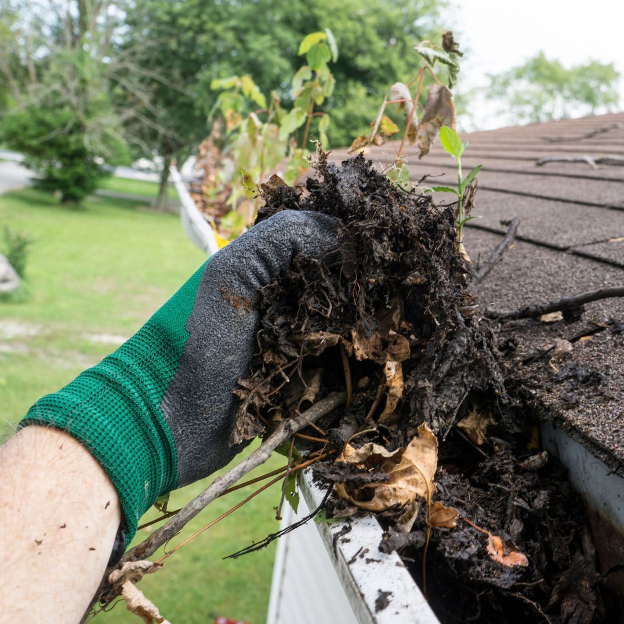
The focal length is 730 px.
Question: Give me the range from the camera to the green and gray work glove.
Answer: Roughly 35.7 cm.

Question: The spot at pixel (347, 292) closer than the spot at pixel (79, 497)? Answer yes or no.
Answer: no

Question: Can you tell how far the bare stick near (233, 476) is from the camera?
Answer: That's 34.5 cm.

